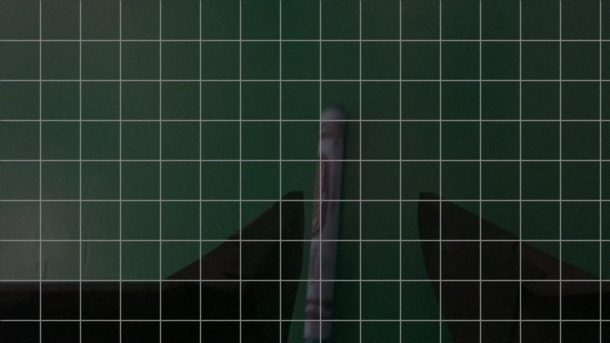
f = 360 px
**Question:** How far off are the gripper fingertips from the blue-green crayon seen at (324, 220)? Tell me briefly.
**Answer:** The distance separating the blue-green crayon seen at (324, 220) from the fingertips is 17 millimeters.

